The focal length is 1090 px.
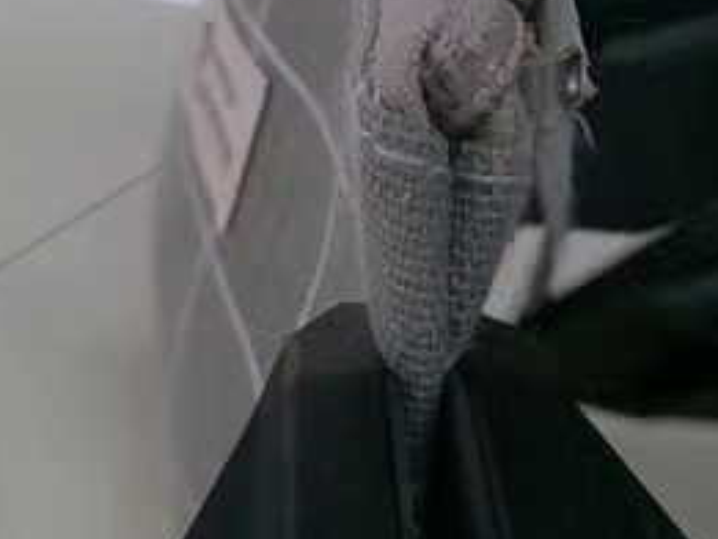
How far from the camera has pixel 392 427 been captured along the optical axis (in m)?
0.07

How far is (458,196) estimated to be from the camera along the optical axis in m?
0.08

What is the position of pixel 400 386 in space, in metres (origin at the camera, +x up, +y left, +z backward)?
(-0.008, -0.003, -0.079)

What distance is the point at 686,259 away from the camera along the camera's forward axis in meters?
0.10

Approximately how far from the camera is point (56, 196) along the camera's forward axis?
405 millimetres

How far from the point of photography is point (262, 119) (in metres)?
0.16

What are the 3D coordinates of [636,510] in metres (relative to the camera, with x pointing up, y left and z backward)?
(-0.015, -0.017, -0.069)

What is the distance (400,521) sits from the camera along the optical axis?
67mm

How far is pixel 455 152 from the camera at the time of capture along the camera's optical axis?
0.253ft

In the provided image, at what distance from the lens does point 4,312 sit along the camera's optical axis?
32.7cm

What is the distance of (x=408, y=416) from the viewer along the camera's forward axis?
78mm
